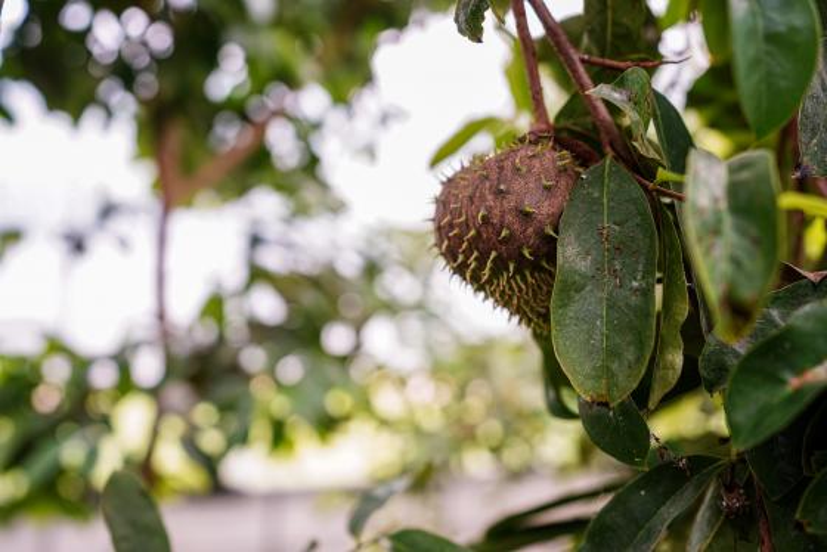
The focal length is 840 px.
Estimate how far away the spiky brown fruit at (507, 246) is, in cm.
64.8
